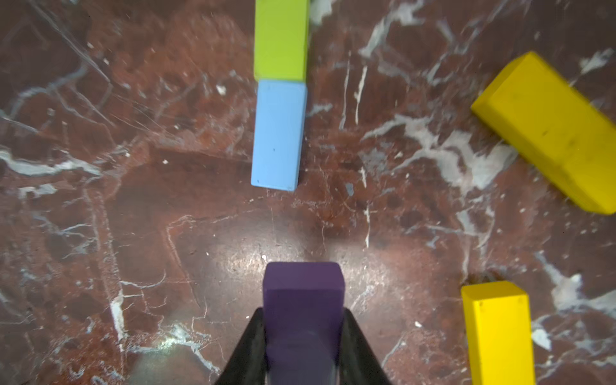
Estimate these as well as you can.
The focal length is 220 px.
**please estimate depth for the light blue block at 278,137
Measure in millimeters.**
I'd say 132 mm.

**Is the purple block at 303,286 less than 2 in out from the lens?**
No

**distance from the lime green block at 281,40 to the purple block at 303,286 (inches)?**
The distance is about 4.8 in.

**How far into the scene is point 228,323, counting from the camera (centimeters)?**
Roughly 17.2 cm.

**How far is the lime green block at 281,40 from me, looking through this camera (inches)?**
It's roughly 4.9 in from the lens.

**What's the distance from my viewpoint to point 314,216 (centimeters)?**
It's 15.2 cm away.

